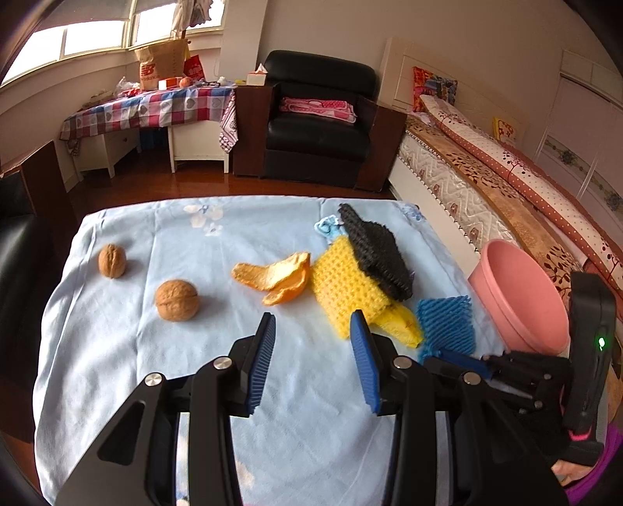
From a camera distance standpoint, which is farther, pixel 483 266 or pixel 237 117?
pixel 237 117

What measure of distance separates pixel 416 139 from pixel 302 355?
1.247m

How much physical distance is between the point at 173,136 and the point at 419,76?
1.742m

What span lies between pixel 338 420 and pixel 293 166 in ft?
4.192

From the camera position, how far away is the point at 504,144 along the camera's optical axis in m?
1.425

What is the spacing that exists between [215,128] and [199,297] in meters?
1.250

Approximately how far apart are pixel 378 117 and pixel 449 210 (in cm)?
63.0

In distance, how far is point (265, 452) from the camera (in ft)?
0.404

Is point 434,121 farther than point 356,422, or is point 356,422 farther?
point 434,121

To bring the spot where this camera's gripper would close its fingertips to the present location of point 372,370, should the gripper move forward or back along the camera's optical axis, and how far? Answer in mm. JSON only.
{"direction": "back", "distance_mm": 54}

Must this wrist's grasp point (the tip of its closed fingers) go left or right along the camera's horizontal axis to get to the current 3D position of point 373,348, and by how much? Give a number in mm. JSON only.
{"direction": "right", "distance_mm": 24}

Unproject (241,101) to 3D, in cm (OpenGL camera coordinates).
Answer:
(-34.9, 77.0, -97.1)

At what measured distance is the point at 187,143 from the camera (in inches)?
45.53

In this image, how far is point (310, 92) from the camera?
4.364ft

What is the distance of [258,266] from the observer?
230mm

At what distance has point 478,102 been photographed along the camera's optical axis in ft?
4.522

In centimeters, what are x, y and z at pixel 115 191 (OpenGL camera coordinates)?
(-120.8, 39.9, -106.2)

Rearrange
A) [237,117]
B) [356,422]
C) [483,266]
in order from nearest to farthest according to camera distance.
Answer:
[356,422] < [483,266] < [237,117]

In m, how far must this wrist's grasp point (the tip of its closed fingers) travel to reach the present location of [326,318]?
0.087

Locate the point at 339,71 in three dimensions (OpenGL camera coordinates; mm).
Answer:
(187, 1288, -1293)

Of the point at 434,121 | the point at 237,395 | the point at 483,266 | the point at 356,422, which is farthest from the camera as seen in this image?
the point at 434,121

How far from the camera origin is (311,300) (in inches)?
8.86

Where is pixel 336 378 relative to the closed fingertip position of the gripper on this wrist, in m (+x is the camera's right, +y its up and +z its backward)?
(0.019, -0.063, -0.044)

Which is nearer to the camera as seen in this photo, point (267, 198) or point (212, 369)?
point (212, 369)

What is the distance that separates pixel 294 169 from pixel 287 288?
1179 millimetres

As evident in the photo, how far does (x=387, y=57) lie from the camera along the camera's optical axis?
1249mm

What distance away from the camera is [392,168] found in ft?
4.377
